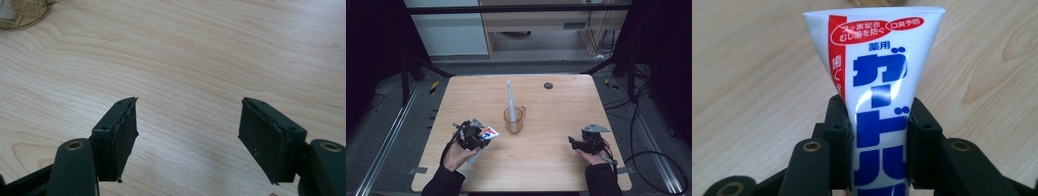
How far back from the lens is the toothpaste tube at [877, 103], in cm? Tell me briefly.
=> 8.5 cm from the camera.
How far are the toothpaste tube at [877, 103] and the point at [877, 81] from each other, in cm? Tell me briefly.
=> Approximately 0.9 cm.
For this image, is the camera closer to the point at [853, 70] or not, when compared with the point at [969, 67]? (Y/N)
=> Y
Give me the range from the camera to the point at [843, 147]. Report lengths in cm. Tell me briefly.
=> Somewhere near 7.6 cm.
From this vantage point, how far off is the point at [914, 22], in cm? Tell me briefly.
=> About 8.2 cm.
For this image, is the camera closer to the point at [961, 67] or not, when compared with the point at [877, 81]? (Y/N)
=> N
